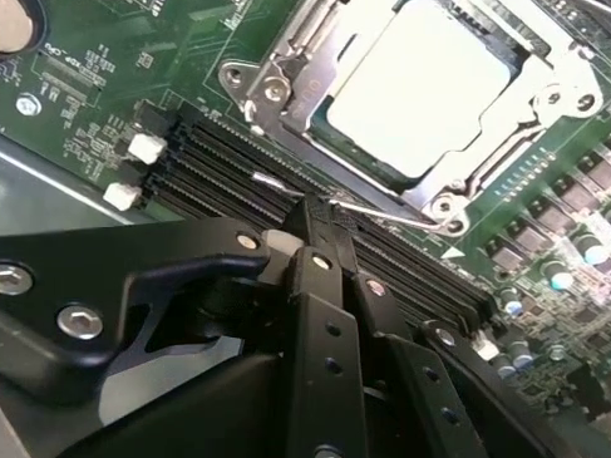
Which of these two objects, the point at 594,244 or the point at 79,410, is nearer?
the point at 79,410

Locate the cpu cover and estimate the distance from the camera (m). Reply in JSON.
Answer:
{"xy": [297, 50], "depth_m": 0.146}

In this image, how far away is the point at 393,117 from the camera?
0.155 metres

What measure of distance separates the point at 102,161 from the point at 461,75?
120 mm

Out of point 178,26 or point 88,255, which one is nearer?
point 88,255

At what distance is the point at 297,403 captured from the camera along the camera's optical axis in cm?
6.9

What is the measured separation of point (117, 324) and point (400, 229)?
0.131m

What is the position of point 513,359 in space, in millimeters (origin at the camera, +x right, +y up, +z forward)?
(88, -55, 211)

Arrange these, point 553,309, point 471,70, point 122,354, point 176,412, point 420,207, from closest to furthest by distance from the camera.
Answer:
point 176,412, point 122,354, point 471,70, point 420,207, point 553,309

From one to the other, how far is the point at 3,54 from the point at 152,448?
0.139 metres

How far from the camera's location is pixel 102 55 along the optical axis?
153 millimetres

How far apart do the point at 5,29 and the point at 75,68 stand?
0.021 m

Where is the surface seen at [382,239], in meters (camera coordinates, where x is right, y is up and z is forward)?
(0.028, -0.004, 0.186)

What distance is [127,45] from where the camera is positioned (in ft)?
0.497

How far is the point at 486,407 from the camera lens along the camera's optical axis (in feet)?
0.332

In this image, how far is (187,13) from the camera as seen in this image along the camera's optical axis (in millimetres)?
147

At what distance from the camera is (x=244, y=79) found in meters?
0.156

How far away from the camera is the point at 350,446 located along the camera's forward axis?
2.61 inches
